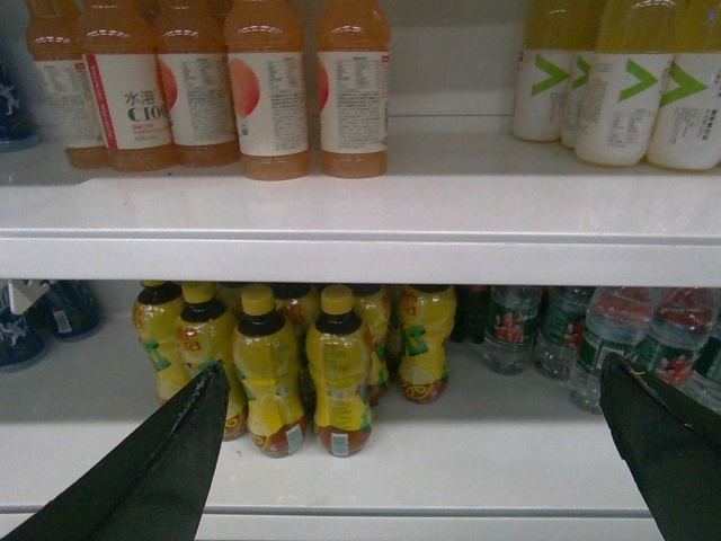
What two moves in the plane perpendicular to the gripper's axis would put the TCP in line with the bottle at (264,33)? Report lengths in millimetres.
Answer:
The gripper should go 91mm left and 58mm up.
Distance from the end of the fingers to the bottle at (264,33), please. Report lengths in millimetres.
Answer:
That's about 353mm.
